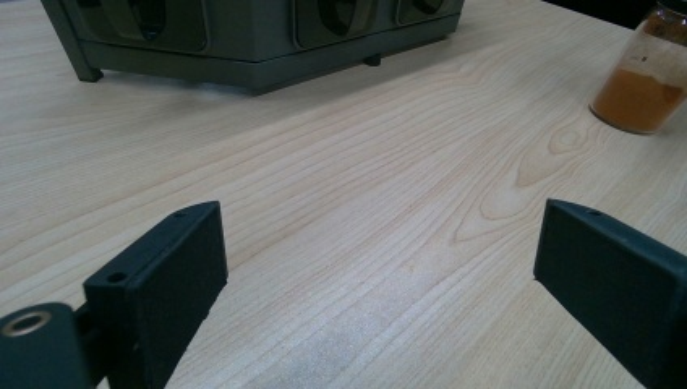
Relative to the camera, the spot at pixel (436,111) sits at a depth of 0.284 meters.
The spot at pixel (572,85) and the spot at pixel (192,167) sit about 0.358 meters from each other.
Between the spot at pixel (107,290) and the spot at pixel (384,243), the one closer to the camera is the spot at pixel (107,290).
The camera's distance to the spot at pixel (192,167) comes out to 0.209 meters.
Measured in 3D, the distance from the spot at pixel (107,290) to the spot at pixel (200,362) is 0.091 meters.
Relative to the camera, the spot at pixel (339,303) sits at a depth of 0.155 meters.
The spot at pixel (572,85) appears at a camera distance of 0.345 meters.
